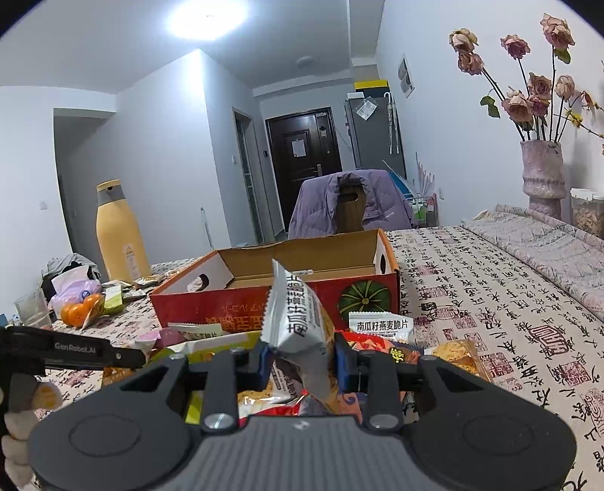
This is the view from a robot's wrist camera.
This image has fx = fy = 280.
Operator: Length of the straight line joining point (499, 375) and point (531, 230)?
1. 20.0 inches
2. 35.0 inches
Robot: 1.
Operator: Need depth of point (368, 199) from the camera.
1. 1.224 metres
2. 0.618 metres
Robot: 1.
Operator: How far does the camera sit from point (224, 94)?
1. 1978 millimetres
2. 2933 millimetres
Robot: 2.
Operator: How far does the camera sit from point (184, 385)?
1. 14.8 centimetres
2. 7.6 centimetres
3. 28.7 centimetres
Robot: 2.
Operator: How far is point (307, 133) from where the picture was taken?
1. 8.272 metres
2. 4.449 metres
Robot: 2.
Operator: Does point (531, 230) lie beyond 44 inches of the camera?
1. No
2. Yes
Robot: 1.
